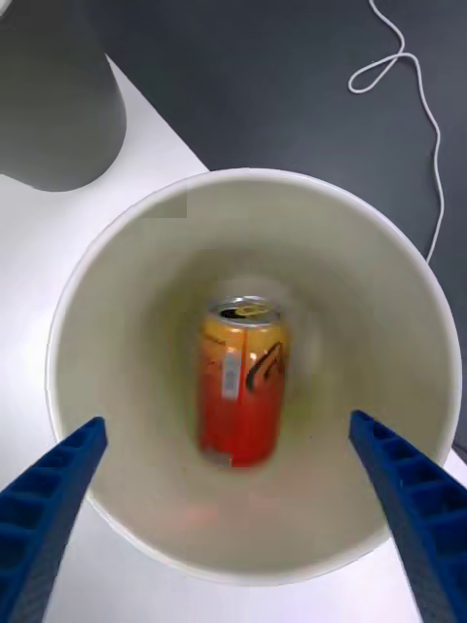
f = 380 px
Q: Tell me how far into the scene the surface at (55, 27) sits, measured from the camera. Tell me briefly.
A: 237 millimetres, roughly.
Q: Along the viewing direction, how far away is the surface at (391, 62)? Tell me briefly.
A: Its depth is about 952 millimetres.
Q: depth from camera for the surface at (87, 103)
Tell me briefly.
A: I'd estimate 315 millimetres.
